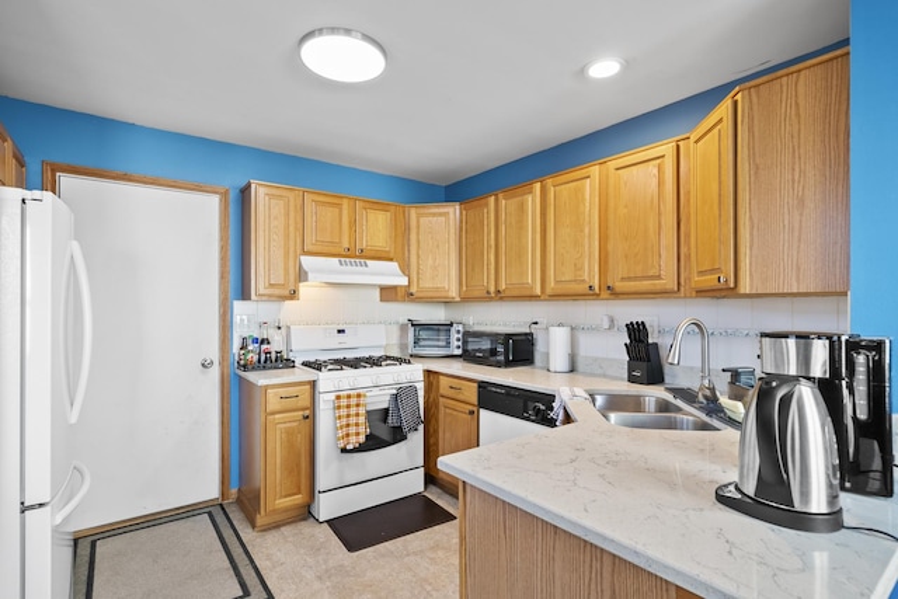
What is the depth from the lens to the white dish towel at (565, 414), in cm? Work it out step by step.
Opposite edges: (554, 400), (590, 400)
Actual span across the view ≈ 18.4 cm
Span in the image = 590 - 554 = 36 px
Focal length ≈ 450 px
Depth = focal length × actual span / span in the image = 450 × 18.4 / 36 = 230.0 cm
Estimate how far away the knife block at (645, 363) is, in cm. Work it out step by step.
Opposite edges: (646, 342), (646, 385)
Actual span across the view ≈ 24.6 cm
Span in the image = 385 - 342 = 43 px
Depth = focal length × actual span / span in the image = 450 × 24.6 / 43 = 257.4 cm
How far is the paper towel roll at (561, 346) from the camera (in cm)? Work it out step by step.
Opposite edges: (559, 325), (560, 372)
Actual span across the view ≈ 32.0 cm
Span in the image = √((560 - 559)² + (372 - 325)²) = 47 px
Depth = focal length × actual span / span in the image = 450 × 32.0 / 47 = 306.4 cm
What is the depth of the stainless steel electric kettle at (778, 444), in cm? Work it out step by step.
Opposite edges: (778, 375), (778, 526)
Actual span across the view ≈ 30.3 cm
Span in the image = 526 - 375 = 151 px
Depth = focal length × actual span / span in the image = 450 × 30.3 / 151 = 90.3 cm
